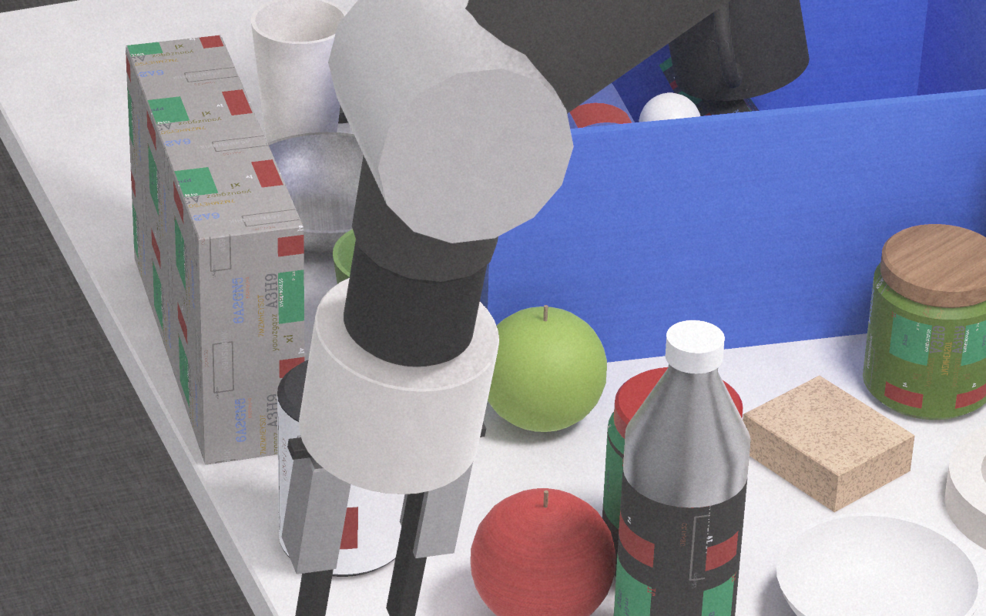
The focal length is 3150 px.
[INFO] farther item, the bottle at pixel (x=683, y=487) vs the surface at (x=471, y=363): The bottle at pixel (x=683, y=487)
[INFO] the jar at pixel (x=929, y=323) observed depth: 190 centimetres
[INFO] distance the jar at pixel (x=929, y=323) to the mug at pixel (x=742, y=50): 25 centimetres
